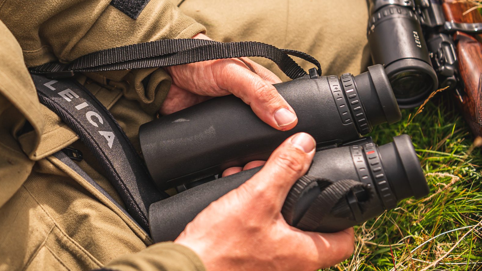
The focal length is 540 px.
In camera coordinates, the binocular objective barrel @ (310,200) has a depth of 32.5 centimeters.
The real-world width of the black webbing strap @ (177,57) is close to 1.8 centimeters.
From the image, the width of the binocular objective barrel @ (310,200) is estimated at 4.5 centimeters.
